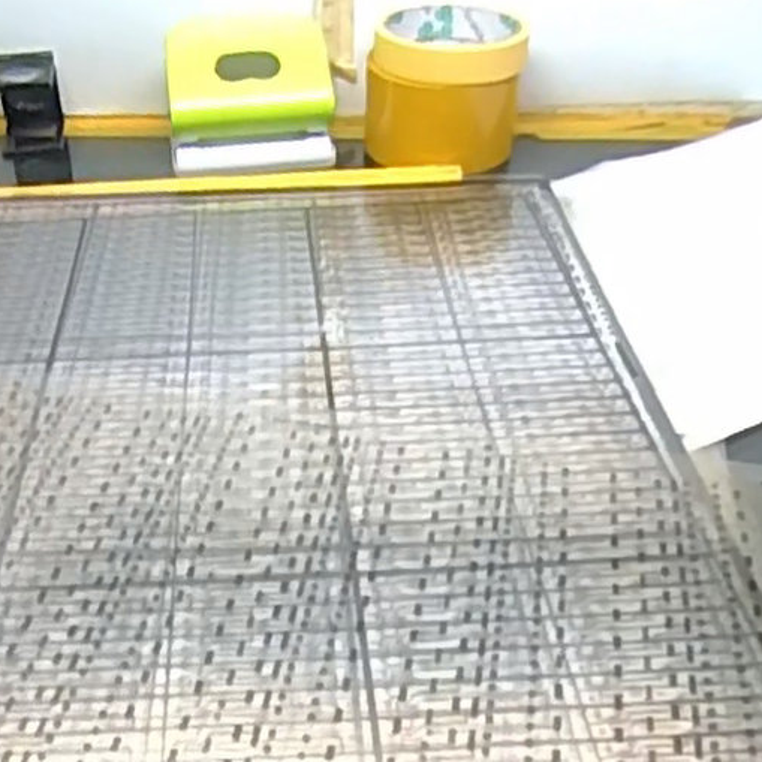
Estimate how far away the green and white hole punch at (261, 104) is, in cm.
61.7
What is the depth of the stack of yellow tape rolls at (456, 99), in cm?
61.8
